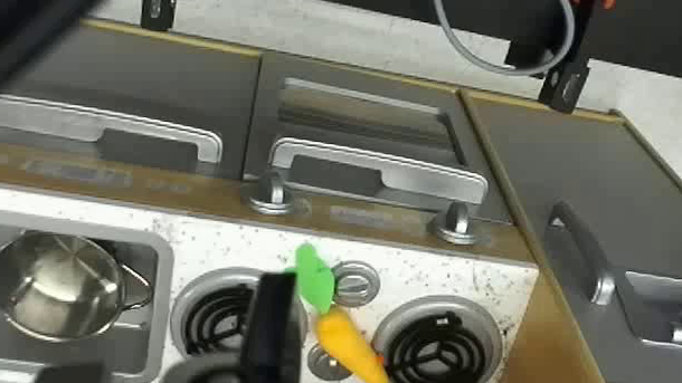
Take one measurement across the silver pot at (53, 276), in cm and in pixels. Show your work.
Actual size ≈ 12.9 cm
Edges: (5, 246), (111, 325)
Size in pixels = √((111 − 5)² + (325 − 246)²) = 132 px
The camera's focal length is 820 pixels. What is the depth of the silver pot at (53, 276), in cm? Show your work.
Distance from the camera = focal length × actual size / size in pixels = 820 × 12.9 / 132 = 80.1 cm
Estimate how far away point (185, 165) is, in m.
0.86
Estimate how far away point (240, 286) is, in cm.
79.6
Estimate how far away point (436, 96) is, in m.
1.20
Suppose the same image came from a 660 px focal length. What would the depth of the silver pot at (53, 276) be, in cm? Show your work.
Distance from the camera = focal length × actual size / size in pixels = 660 × 12.9 / 132 = 64.5 cm
